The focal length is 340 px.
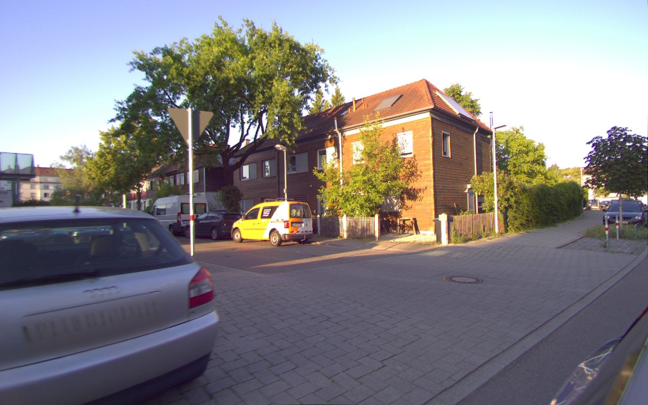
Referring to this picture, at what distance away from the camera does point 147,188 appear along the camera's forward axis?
45101mm

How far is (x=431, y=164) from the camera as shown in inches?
651

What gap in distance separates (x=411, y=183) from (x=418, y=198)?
832 millimetres

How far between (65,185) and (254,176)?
5626cm

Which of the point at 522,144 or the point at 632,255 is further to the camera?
the point at 522,144

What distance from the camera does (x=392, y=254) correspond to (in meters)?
10.0

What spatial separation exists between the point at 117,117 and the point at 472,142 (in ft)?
66.2

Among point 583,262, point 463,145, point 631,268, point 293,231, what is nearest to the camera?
point 631,268

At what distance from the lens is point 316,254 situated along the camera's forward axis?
34.0ft

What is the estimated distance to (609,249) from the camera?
1019 centimetres

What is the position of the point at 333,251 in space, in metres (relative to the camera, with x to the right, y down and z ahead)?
(0.46, 1.68, 11.12)

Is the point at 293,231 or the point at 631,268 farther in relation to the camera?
the point at 293,231

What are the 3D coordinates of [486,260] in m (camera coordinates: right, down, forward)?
(4.39, 1.55, 8.79)

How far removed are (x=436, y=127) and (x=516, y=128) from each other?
1922 centimetres

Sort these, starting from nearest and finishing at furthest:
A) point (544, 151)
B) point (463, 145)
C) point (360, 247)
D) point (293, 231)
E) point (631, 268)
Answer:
point (631, 268) → point (360, 247) → point (293, 231) → point (463, 145) → point (544, 151)

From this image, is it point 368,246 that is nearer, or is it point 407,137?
point 368,246

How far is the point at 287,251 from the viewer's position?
11.3 meters

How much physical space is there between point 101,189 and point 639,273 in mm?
45900

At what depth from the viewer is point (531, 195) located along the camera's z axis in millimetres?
17475

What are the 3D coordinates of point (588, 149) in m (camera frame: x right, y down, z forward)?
(13.11, -2.31, 16.32)

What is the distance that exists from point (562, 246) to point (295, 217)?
927 cm

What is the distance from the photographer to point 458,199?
18.5 metres

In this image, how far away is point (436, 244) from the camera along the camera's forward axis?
11867mm
